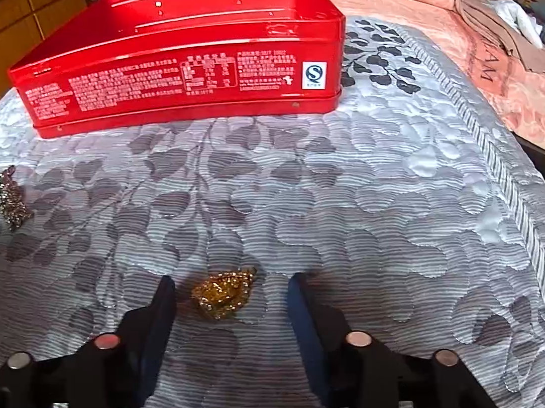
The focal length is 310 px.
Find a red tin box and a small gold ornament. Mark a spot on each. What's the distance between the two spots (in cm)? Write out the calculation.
Red tin box: pixel (246, 43), depth ≈ 16.6 cm
Small gold ornament: pixel (221, 294), depth ≈ 12.0 cm
Difference in the image plane ≈ 13.2 cm
Depth difference = 16.6 - 12.0 = 4.6 cm
Straight-line distance = √(difference in the image plane² + depth difference²) = √(13.2² + 4.6²) = 14.0 cm
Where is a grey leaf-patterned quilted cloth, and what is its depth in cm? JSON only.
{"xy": [420, 217], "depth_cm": 13.9}
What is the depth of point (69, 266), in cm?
14.2
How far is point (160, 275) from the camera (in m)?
0.14
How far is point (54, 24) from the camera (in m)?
1.28
